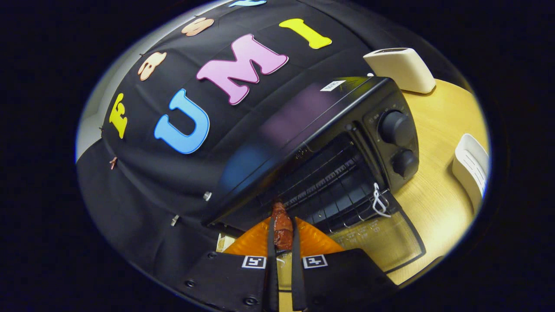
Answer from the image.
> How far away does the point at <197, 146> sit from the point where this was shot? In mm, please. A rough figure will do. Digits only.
627
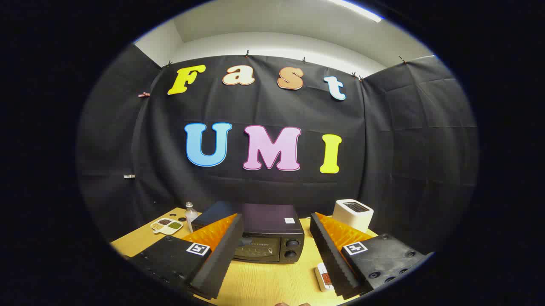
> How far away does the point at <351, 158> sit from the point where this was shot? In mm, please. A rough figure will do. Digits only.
977
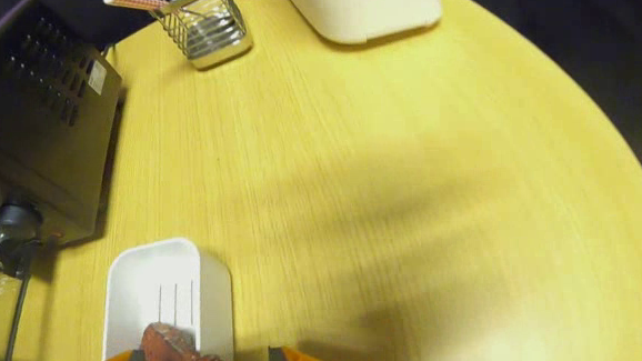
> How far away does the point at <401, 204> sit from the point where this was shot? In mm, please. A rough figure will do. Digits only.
234
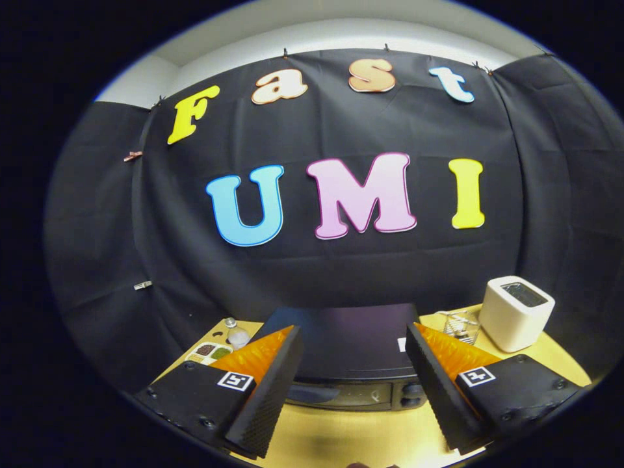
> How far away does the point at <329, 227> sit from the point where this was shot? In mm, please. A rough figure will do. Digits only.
751
